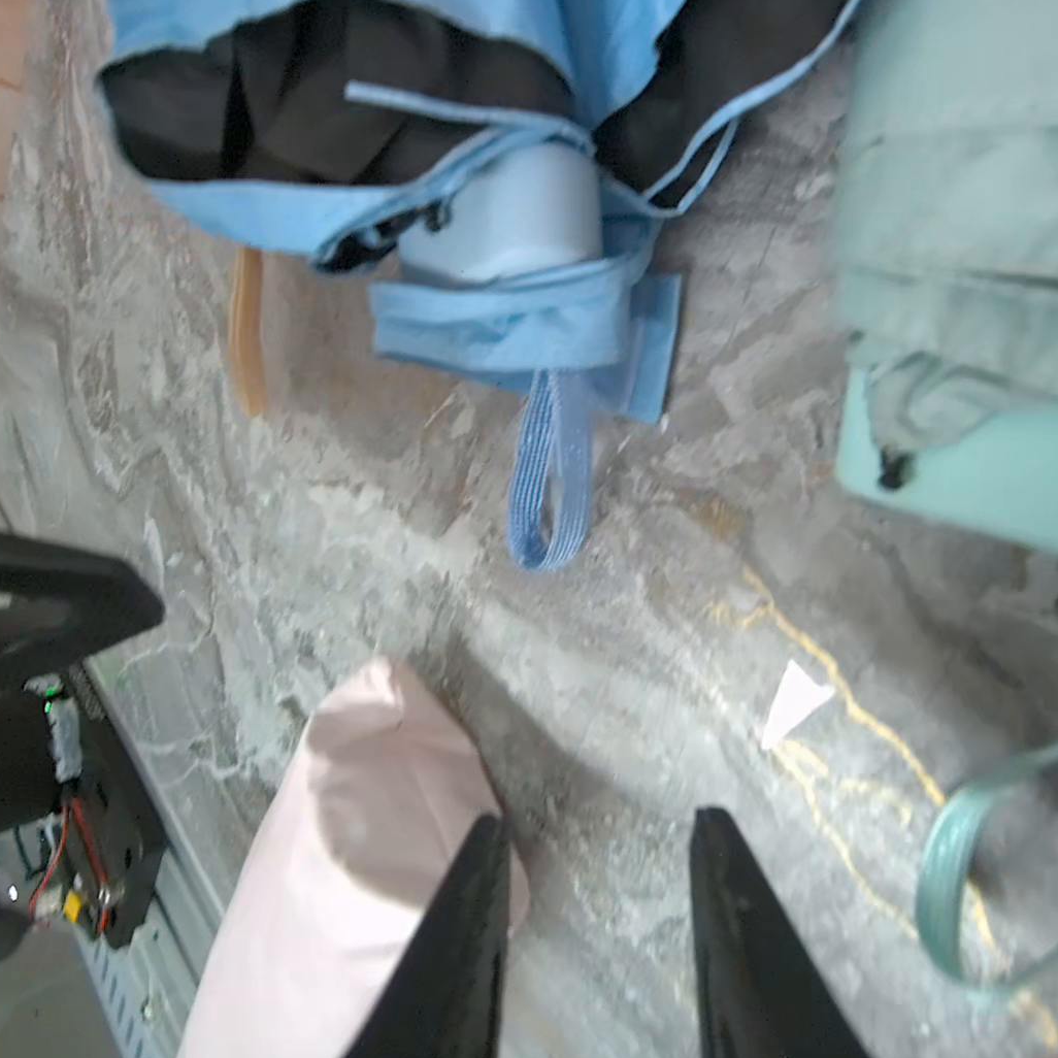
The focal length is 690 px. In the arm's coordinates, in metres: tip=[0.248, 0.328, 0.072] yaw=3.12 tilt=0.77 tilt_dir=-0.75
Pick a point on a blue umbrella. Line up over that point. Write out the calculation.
Blue umbrella: pixel (389, 19)
Going straight down, the gripper lands at: (781, 730)
Error right in the picture ≈ -0.044 m
Error up in the picture ≈ 0.121 m
Picture right, in the arm's axes = (cos(yaw), sin(yaw)) = (cos(3.12), sin(3.12)) = (-1.000, 0.022)
Picture up, in the arm's axes = (-sin(yaw), cos(yaw)) = (-0.022, -1.000)
Move = error right × picture right + error up × picture up = -0.044 × (-1.000, 0.022) + 0.121 × (-0.022, -1.000) = (0.041, -0.122) m
Target = tip + move = (0.248, 0.328) + (0.041, -0.122) = (0.289, 0.206) m
Length of the move = √(0.041² + (-0.122)²) = 0.129 m
Lined up already (within 0.02 m)? 0.129 ≥ 0.02, so no
